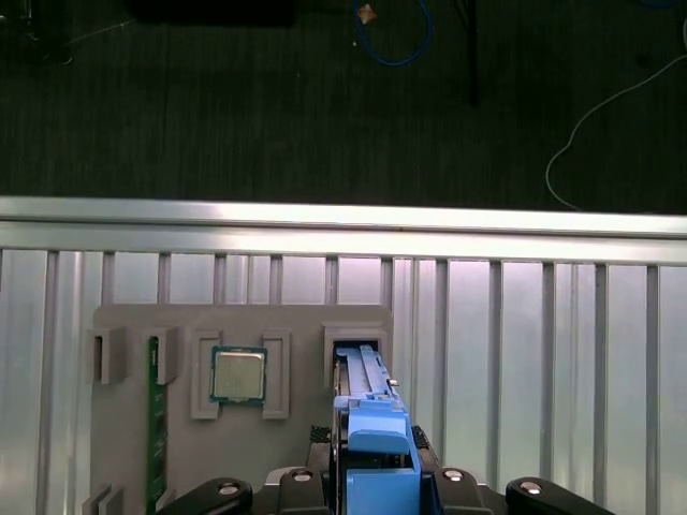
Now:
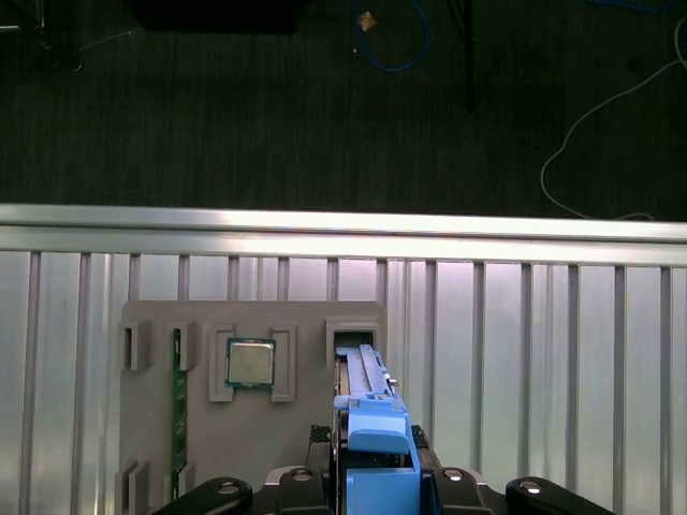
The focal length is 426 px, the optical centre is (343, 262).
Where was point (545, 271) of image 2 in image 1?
[570, 271]
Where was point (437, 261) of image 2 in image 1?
[449, 259]
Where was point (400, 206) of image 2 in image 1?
[401, 204]
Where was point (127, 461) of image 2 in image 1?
[98, 487]
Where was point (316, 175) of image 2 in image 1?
[314, 172]
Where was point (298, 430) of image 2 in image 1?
[292, 450]
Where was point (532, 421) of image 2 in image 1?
[555, 438]
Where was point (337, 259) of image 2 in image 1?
[337, 257]
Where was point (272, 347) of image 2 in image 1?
[262, 357]
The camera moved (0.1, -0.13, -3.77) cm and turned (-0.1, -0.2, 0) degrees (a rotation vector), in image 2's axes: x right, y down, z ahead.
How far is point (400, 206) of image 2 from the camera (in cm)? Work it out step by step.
Match in image 1: (401, 204)
Lens distortion: small
Without the rotation = (401, 204) rotated by (0.1, 0.2, 0) degrees = (403, 203)
Parallax in x = 403 - 400 = 3 px, too small to triangulate
Depth by eye: about 116.7 cm
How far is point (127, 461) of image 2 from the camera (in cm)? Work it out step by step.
Match in image 1: (98, 487)
Lens distortion: small
Without the rotation = (98, 487) rotated by (0.1, 0.2, 0) degrees = (100, 486)
Parallax in x = 100 - 127 = -27 px
Pixels from centre = 100 - 343 = -243 px
Depth = (focal length * move right - pixels from centre * move ahead) / parallax = (426 * 0.1 - (-243) * (-3.77)) / (-27) = (42.6 - 916.11) / (-27) = -873.51 / (-27) = 32.4 cm
